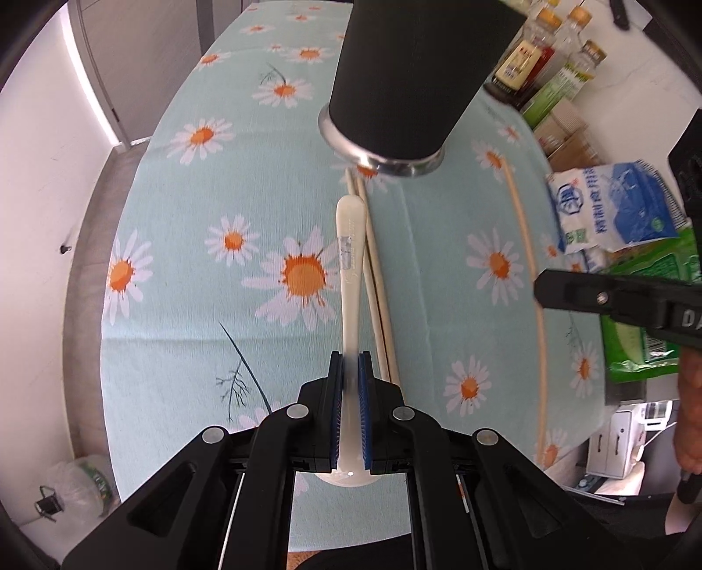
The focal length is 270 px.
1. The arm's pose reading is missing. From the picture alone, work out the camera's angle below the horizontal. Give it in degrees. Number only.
70
